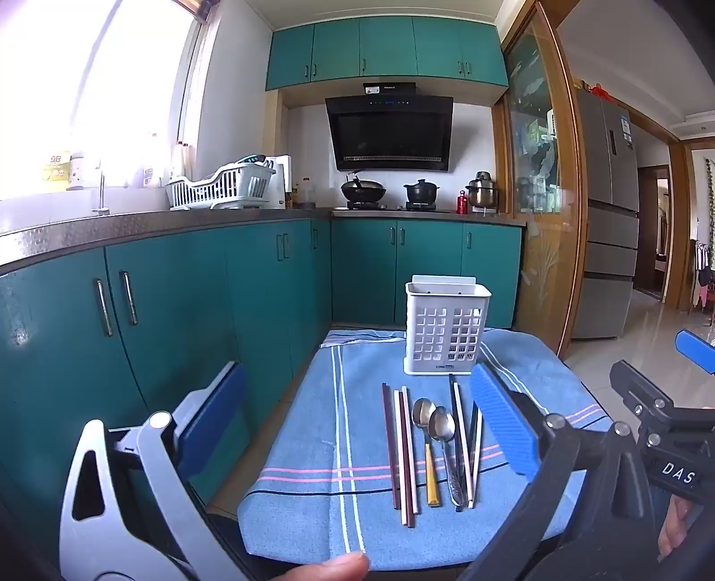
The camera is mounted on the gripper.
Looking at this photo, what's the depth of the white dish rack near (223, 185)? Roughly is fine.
87 cm
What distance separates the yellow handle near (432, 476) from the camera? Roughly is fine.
25 cm
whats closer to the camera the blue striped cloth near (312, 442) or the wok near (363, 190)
The blue striped cloth
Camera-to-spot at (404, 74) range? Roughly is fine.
149 cm
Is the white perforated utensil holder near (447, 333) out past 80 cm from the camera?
No
